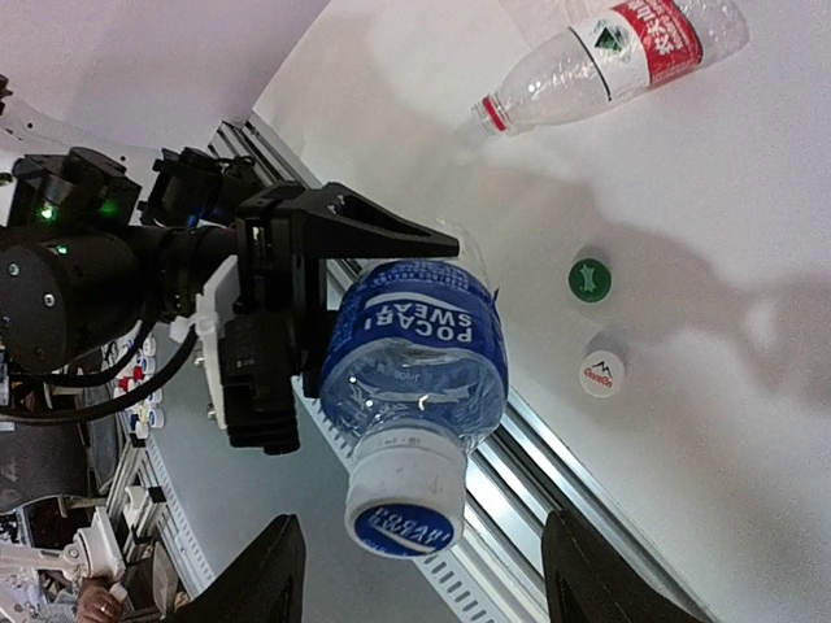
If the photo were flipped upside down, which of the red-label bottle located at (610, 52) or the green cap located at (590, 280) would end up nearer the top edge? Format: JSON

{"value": "the green cap"}

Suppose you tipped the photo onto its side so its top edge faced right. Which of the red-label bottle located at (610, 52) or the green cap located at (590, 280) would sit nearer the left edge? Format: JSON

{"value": "the green cap"}

